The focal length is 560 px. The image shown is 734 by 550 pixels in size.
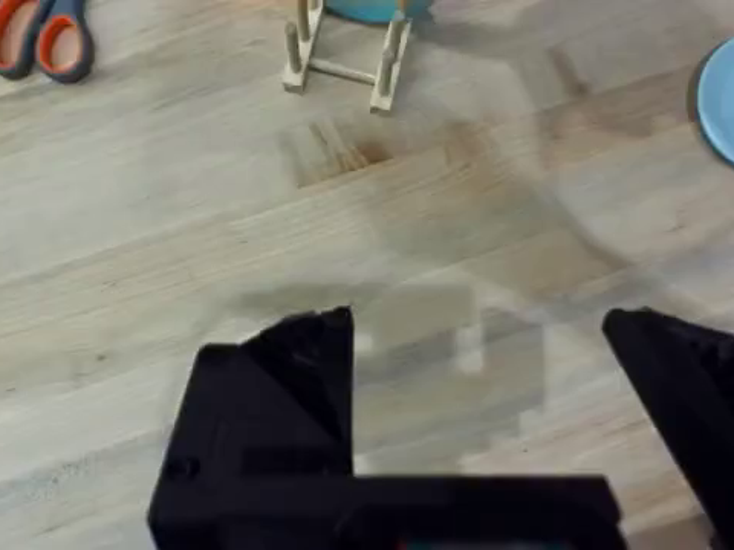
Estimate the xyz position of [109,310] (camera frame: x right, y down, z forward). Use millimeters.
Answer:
(-191, 27, 407)

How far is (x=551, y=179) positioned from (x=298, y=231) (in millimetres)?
198

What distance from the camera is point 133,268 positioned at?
0.411m

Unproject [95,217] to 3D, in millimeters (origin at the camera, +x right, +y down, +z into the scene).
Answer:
(-203, -43, 412)

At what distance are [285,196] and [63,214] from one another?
16.6 centimetres

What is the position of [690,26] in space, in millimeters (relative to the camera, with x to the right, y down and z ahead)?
(256, -197, 450)

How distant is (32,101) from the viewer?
0.417 m

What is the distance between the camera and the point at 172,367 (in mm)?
406

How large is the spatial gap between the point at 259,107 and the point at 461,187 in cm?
16.6

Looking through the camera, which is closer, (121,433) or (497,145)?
(121,433)

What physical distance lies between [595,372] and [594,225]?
0.366 feet

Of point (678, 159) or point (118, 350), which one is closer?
point (118, 350)

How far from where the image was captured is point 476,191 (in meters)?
0.429

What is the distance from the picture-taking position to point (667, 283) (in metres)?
0.432

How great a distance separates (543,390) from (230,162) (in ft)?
0.958

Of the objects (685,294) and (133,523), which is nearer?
(133,523)

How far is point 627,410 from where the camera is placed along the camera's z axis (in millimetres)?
422

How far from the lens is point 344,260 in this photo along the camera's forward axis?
42.0cm

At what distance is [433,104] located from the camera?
434 millimetres

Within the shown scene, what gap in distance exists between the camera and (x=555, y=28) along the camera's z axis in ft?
1.456

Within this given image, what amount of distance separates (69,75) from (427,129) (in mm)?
271
